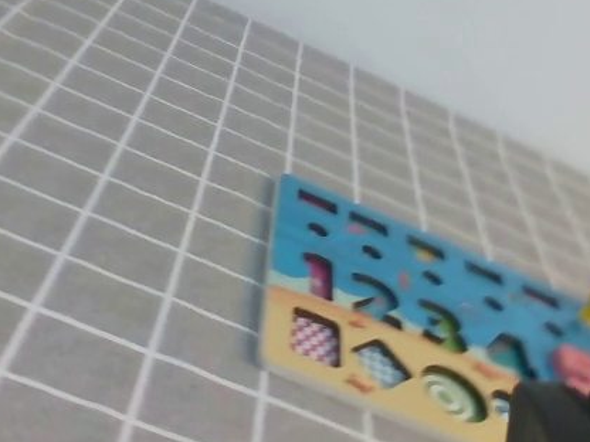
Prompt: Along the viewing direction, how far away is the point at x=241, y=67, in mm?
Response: 629 mm.

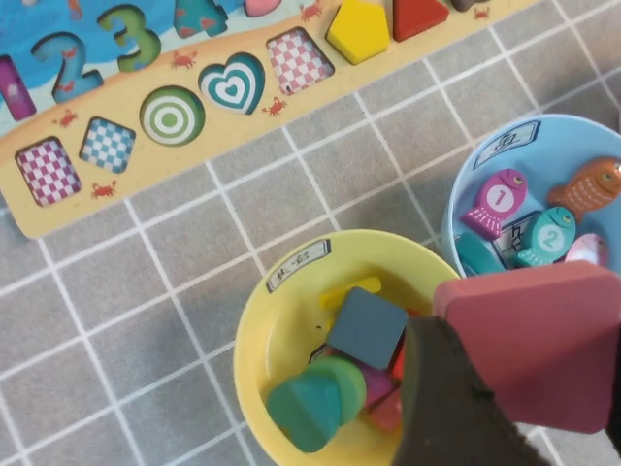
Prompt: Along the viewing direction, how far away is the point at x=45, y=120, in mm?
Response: 312 mm.

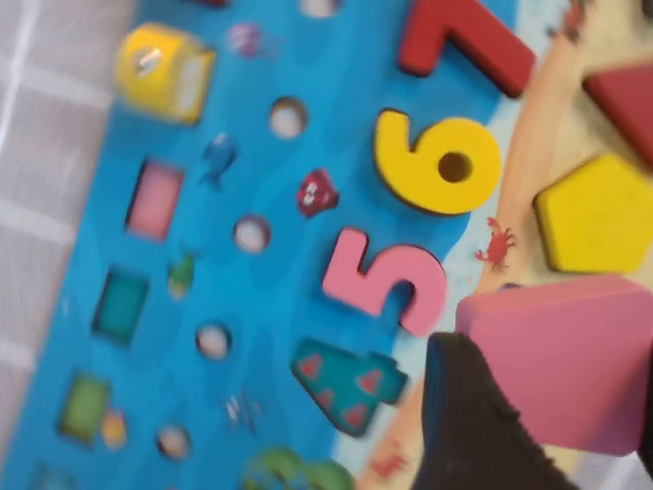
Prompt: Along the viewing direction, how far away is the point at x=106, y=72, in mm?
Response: 197 mm.

